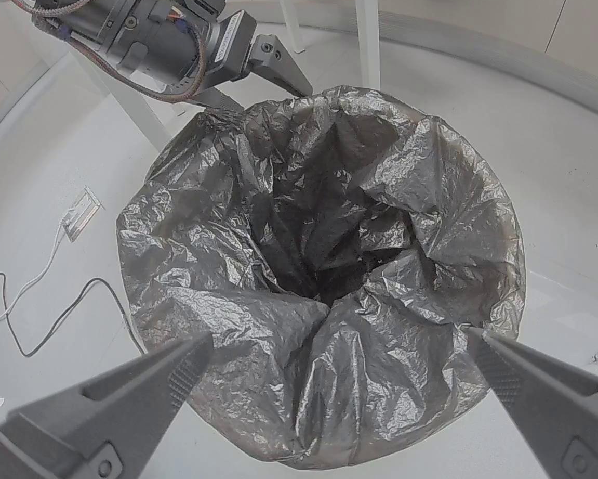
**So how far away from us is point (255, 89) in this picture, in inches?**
23.9 inches

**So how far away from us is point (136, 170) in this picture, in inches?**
23.0 inches

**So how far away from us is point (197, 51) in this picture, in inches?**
6.1 inches

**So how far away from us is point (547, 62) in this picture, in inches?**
14.1 inches

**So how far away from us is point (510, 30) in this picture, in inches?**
13.4 inches

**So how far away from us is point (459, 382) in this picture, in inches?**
4.1 inches

